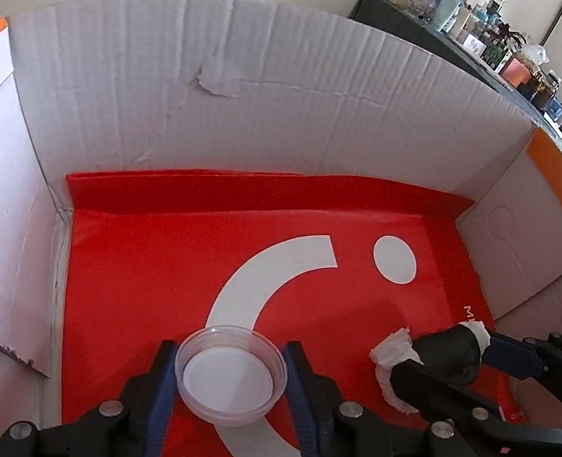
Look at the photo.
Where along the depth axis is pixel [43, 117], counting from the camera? Approx. 9.2 cm
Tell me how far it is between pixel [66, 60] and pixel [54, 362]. Approx. 12.0 cm
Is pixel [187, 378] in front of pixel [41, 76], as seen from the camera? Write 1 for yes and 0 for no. 0
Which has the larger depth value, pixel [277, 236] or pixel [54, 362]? Pixel [277, 236]
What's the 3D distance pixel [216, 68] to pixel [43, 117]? Approx. 7.0 cm
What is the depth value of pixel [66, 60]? Approx. 8.1 cm
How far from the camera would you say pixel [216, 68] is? Approx. 10.7 cm
